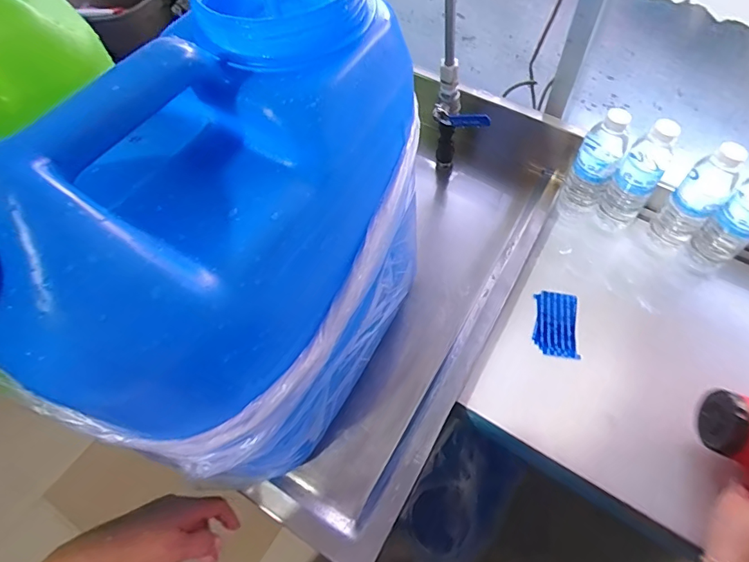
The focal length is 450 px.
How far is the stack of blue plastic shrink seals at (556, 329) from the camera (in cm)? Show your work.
Opposite edges: (556, 291), (556, 357)
Real size ≈ 9.4 cm
Size in pixels = 357 - 291 = 66 px
Distance = focal length * real size / size in pixels = 450 * 9.4 / 66 = 64.1 cm
